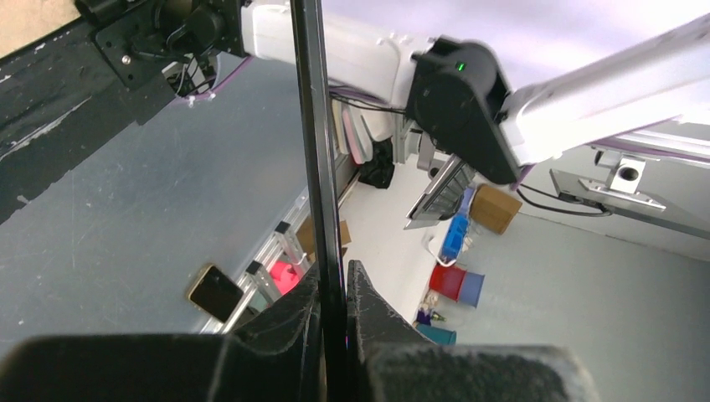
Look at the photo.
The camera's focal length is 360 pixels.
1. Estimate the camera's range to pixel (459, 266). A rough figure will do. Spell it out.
Two hundred ninety centimetres.
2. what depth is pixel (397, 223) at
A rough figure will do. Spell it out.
Two hundred eighty-eight centimetres.
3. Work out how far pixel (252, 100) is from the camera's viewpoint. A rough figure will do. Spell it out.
Sixty-three centimetres.
